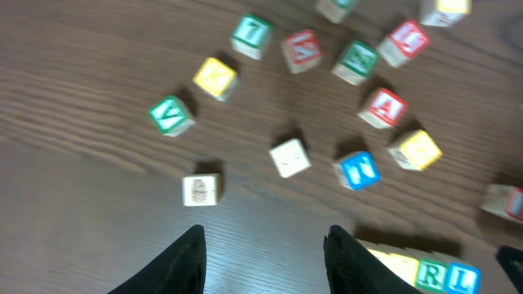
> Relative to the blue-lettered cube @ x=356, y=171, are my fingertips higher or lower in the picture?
Lower.
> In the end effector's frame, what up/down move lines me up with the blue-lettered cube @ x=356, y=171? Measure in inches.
Down 2.6 inches.
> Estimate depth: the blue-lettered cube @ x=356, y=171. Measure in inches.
10.4 inches.
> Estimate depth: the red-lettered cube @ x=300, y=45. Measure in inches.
10.5 inches.
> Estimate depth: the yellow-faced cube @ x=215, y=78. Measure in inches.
10.5 inches.
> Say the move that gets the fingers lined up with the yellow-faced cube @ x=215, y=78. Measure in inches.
Left 1.9 inches, up 0.7 inches.
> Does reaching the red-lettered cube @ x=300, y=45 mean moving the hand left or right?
Right.
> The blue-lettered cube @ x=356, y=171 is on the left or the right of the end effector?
Right.
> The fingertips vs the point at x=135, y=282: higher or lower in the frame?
Higher.
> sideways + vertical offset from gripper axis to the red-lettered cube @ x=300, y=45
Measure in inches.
Right 1.5 inches, up 1.9 inches.
